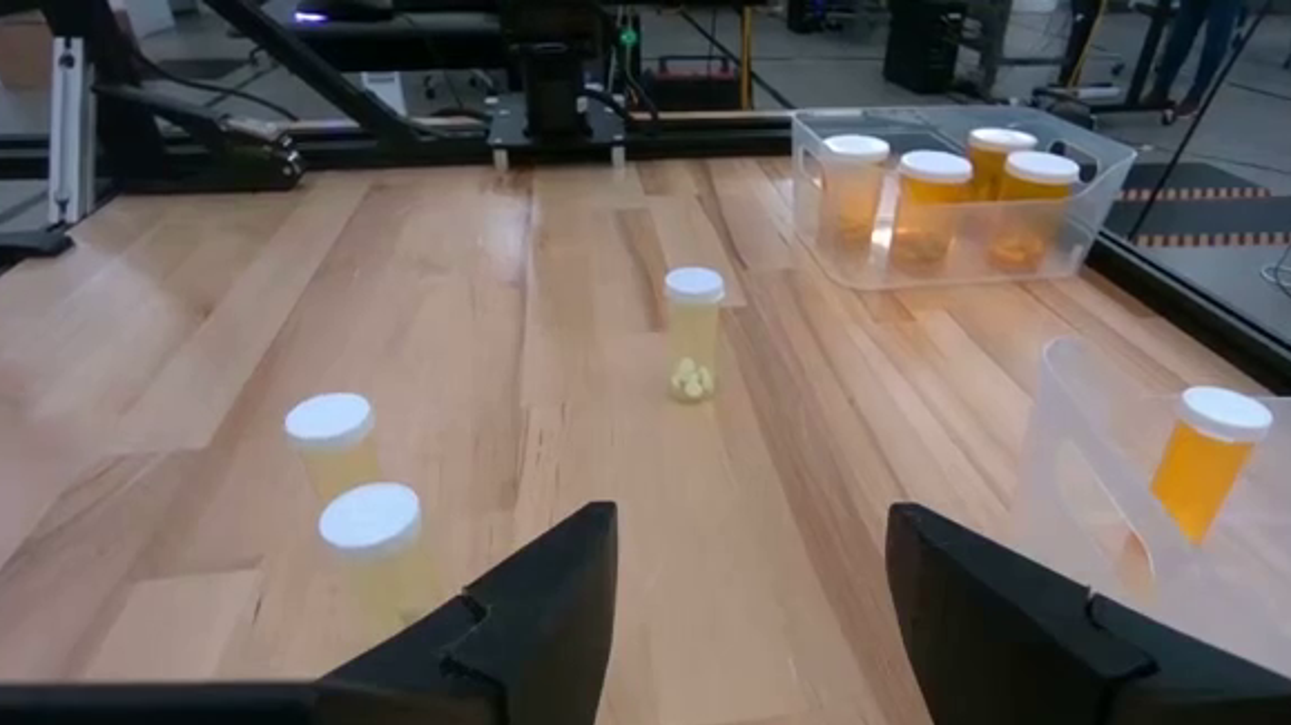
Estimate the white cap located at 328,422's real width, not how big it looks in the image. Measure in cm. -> 2.8 centimetres
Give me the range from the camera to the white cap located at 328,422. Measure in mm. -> 240 millimetres
